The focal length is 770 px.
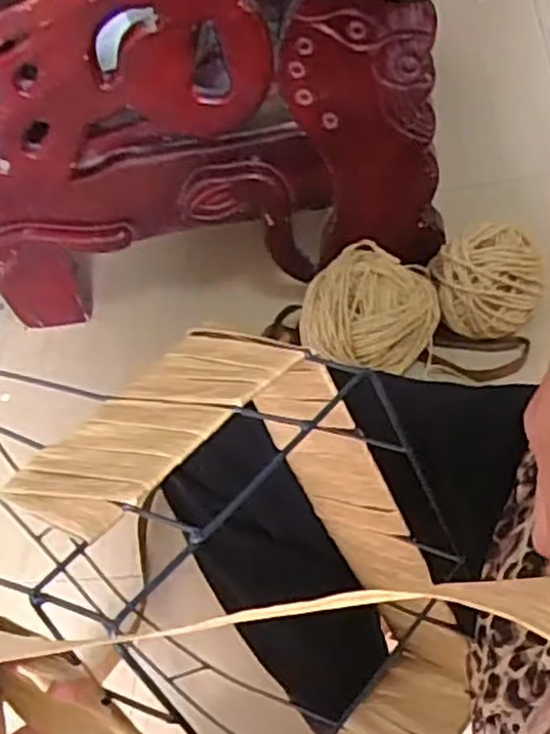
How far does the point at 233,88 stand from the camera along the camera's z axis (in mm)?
922

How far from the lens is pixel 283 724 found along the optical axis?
0.746m

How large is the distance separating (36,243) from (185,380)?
2.396ft

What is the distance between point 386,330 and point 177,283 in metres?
0.432

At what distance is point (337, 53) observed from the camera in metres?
0.862

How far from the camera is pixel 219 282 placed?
1234 mm

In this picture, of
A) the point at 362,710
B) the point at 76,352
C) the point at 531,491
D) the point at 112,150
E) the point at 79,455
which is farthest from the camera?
the point at 76,352

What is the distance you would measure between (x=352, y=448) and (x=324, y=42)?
548 mm

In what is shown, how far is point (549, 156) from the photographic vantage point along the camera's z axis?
5.463ft

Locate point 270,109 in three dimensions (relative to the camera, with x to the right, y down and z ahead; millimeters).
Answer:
(-3, -300, 941)

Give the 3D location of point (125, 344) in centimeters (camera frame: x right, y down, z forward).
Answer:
(-24.5, -3.3, 129.7)

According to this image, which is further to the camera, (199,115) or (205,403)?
(199,115)

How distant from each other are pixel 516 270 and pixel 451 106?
710 mm

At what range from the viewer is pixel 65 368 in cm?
126.5

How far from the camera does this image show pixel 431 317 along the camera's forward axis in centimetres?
97.3

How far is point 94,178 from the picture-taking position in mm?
1018

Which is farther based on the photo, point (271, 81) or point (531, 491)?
point (271, 81)

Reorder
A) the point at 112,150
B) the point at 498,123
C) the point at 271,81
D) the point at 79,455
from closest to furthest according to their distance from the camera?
the point at 79,455 → the point at 271,81 → the point at 112,150 → the point at 498,123

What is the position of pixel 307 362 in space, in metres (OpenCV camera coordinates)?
(0.019, -0.002, 0.433)

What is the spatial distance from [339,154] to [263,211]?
4.96 inches

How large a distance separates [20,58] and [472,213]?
0.671 metres

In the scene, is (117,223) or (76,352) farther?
(76,352)

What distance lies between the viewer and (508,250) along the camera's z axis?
0.976 metres
